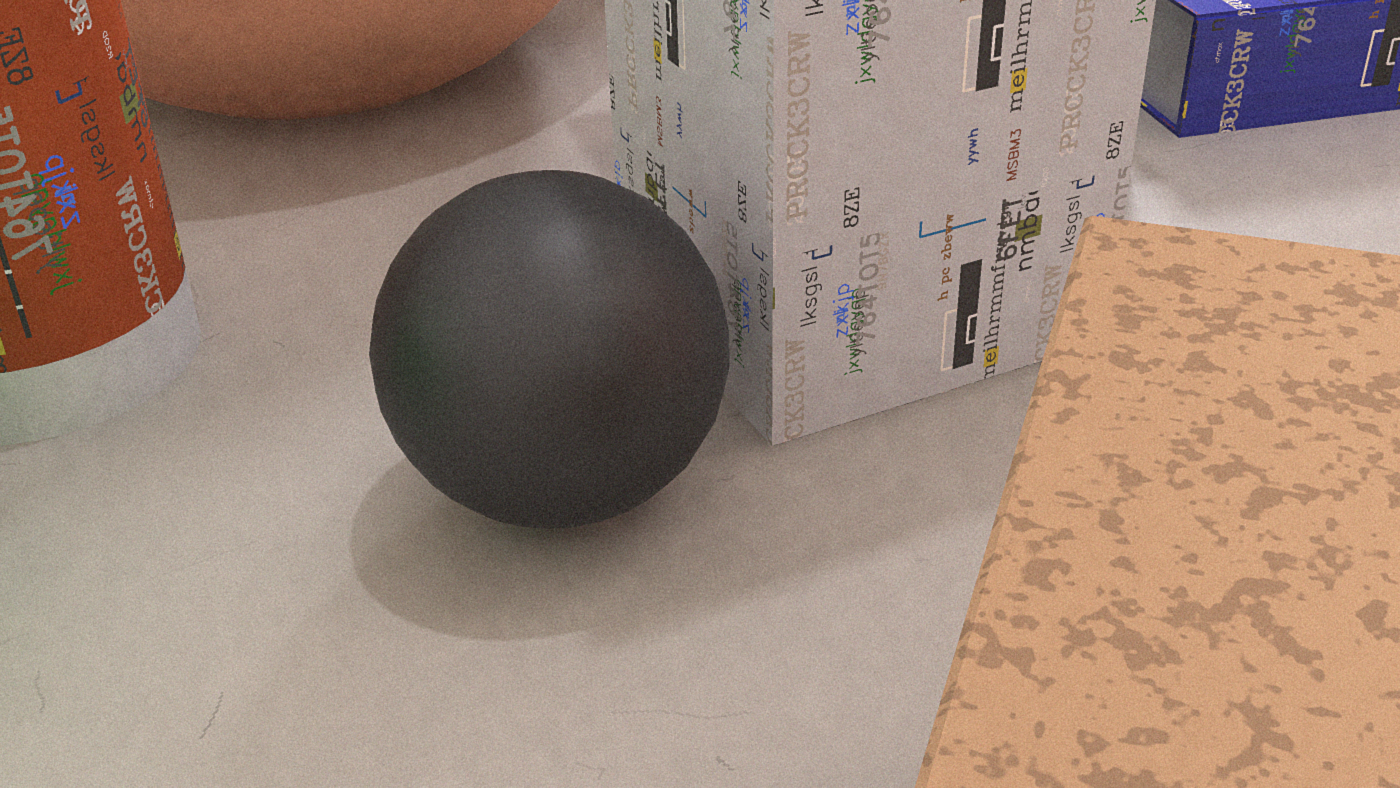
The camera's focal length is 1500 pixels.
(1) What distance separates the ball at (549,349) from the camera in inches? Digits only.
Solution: 8.3
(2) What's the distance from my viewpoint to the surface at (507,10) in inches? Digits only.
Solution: 14.3
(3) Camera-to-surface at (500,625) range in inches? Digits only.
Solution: 9.0
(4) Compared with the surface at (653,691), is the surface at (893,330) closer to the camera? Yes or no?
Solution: no
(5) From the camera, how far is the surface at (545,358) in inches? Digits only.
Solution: 8.3
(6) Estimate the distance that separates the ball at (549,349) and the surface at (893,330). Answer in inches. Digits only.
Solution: 3.0
